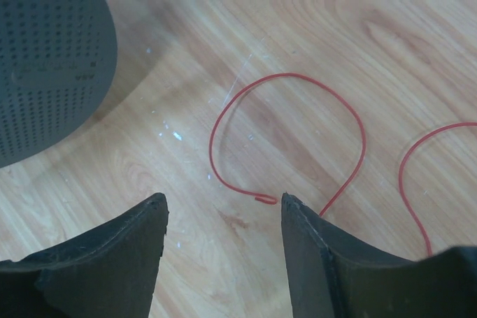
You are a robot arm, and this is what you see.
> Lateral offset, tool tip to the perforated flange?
87 mm to the left to line up with the perforated flange.
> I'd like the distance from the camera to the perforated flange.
It's about 135 mm away.
